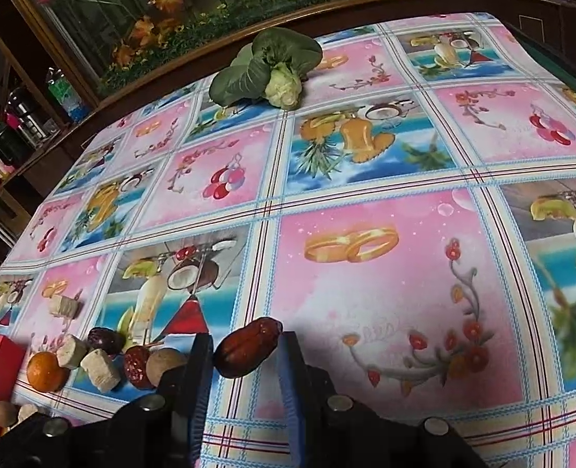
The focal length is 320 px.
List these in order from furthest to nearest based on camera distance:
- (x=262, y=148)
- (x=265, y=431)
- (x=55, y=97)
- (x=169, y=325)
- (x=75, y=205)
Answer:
(x=55, y=97), (x=75, y=205), (x=262, y=148), (x=169, y=325), (x=265, y=431)

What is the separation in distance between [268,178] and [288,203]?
0.041 metres

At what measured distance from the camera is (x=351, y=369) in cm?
13.2

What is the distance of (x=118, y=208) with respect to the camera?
0.320 metres

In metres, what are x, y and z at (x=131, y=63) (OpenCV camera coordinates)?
(-0.638, -0.756, 1.121)

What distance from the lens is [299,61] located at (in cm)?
33.3

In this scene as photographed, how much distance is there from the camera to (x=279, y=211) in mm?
218

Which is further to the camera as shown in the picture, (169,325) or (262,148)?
(262,148)

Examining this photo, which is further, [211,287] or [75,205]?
[75,205]

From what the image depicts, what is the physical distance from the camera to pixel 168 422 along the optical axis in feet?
0.220

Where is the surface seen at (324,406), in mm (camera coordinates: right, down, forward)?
(11, 45, 77)

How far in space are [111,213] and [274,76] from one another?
231 mm

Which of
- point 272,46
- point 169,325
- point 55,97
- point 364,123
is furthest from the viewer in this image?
point 55,97

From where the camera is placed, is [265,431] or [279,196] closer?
[265,431]

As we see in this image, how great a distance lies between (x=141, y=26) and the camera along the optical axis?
0.997m

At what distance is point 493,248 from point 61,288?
0.354 meters

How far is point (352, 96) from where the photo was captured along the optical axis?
30.7 cm

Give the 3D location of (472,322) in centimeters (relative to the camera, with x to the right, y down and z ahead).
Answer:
(8.6, 3.7, 12.6)

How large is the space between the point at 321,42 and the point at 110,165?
36.5 centimetres

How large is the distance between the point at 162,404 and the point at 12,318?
13.59 inches

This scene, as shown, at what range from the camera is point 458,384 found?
110mm

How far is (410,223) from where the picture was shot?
0.574 feet

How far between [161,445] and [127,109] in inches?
57.79
